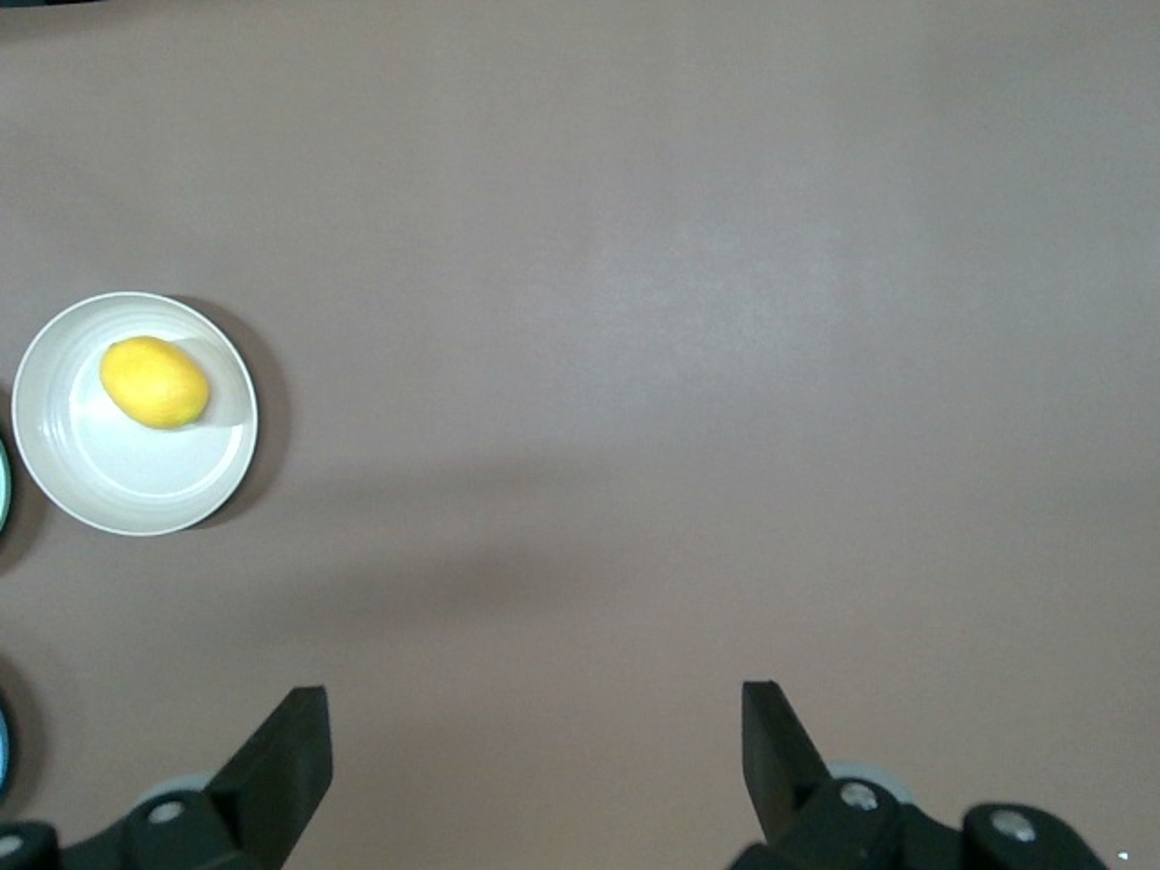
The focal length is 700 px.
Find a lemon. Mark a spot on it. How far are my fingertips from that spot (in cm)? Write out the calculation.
Where the fingertips would meet: at (538, 693), depth ≈ 16.4 cm
Lemon: at (151, 379), depth ≈ 52.7 cm
Forward = object depth − fingertip depth = 52.7 − 16.4 = 36.3 cm
Right of the fingertips ≈ -31.7 cm
Down from the fingertips ≈ -10.4 cm
Total distance = √(forward² + right² + down²) = √(36.3² + (-31.7)² + (-10.4)²) = 49.3 cm
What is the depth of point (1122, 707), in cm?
60.8
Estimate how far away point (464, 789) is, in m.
0.616
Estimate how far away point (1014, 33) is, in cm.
56.2
